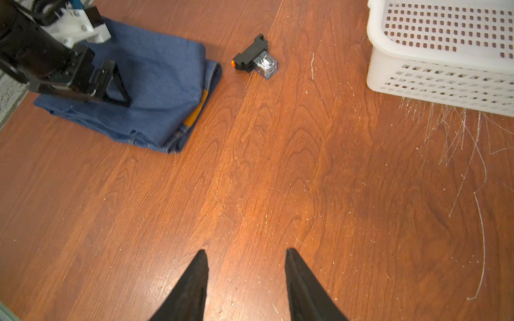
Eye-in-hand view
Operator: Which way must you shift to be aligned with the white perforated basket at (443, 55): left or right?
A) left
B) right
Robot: B
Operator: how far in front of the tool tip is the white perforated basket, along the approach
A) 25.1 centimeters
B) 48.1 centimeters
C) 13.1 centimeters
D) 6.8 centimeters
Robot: C
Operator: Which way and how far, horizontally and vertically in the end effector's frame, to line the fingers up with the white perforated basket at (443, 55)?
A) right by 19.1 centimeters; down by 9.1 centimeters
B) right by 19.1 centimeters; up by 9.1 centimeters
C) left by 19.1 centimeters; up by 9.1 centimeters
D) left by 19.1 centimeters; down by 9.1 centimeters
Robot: B
